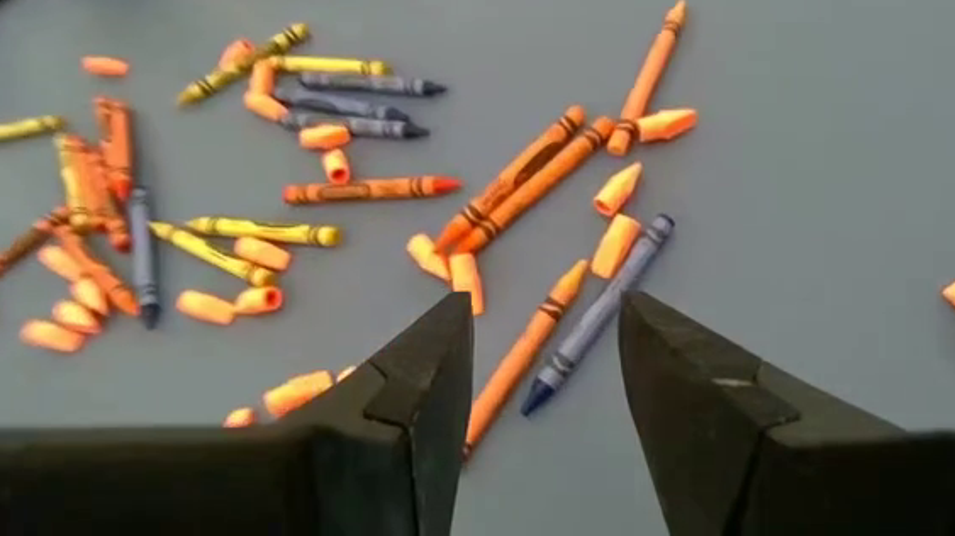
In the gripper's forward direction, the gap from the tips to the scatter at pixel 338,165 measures 16.7 cm.
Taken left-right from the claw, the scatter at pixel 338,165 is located 8.8 cm to the left.
